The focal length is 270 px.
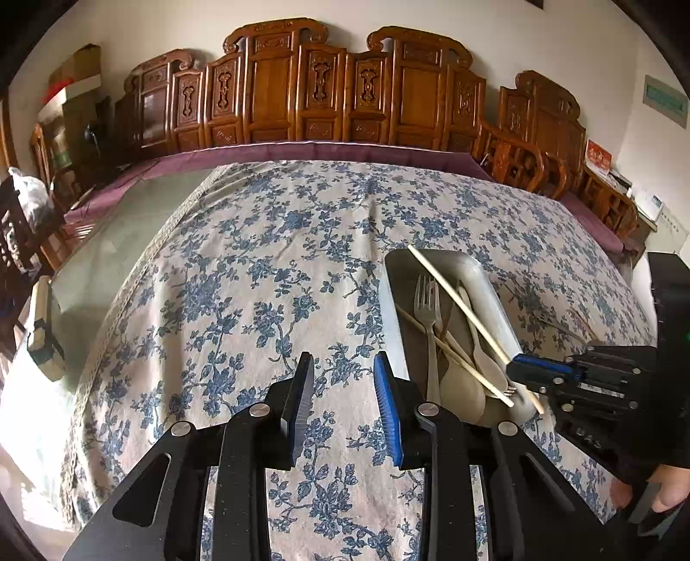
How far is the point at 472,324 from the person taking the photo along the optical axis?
0.922 ft

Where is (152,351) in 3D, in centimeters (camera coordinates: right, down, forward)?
(-21.5, 6.5, 23.6)

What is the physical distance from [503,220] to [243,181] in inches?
22.24

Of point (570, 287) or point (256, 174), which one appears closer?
point (570, 287)

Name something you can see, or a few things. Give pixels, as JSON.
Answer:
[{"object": "pale chopstick", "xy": [453, 293]}]

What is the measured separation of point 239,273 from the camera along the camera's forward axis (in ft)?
1.075

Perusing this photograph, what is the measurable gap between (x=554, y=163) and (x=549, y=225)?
45.4cm

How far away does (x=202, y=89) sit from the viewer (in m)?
0.900

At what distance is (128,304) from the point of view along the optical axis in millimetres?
277

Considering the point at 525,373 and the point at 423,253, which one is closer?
the point at 525,373

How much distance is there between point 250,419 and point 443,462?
5.9 cm

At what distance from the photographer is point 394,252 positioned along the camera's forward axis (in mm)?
287

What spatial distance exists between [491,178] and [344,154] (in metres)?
0.627

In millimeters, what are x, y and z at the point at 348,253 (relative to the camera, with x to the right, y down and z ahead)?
(5, -55, 363)

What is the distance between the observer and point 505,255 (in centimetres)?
39.2

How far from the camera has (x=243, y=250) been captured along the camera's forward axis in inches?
14.15

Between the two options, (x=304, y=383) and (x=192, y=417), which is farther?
(x=192, y=417)

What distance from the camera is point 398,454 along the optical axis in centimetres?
6.9
